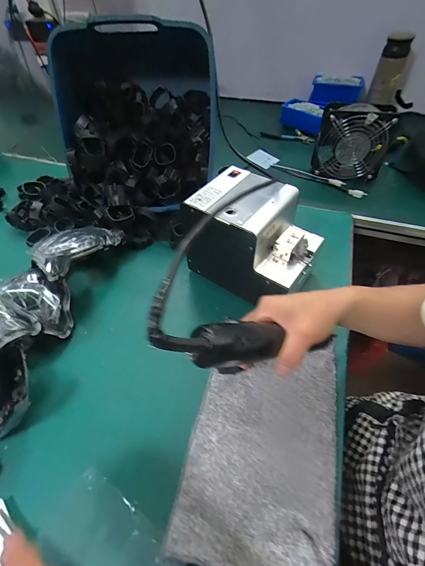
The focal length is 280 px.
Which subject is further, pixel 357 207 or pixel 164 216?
pixel 357 207

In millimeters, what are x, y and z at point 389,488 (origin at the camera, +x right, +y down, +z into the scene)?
(210, 245, 334)

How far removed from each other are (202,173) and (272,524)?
0.550 meters

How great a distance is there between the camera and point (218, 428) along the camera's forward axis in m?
0.331

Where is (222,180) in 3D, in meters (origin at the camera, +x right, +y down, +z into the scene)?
(0.015, -0.153, 0.419)

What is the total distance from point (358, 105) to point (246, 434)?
635mm

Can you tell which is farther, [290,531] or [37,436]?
[37,436]

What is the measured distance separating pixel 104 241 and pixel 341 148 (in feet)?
1.802

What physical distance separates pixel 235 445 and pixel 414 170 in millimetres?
703

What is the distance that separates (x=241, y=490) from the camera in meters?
0.288

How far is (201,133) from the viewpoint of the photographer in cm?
56.9

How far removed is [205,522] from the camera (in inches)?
10.91

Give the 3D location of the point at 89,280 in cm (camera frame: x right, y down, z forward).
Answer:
(-22.0, -0.4, 49.9)

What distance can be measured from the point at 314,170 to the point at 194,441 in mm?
631

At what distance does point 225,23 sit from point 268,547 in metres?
1.347

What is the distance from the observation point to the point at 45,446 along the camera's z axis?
12.99 inches

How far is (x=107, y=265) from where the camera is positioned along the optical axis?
0.524 meters

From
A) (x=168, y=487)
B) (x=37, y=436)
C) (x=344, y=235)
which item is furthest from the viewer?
(x=344, y=235)

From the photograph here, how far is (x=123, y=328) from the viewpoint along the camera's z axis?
432 mm

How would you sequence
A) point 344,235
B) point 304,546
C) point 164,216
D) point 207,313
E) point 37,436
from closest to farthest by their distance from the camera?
point 304,546 < point 37,436 < point 207,313 < point 164,216 < point 344,235

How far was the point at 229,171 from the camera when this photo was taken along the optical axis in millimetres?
433

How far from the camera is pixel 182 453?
0.334 m

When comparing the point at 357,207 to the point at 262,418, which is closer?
the point at 262,418
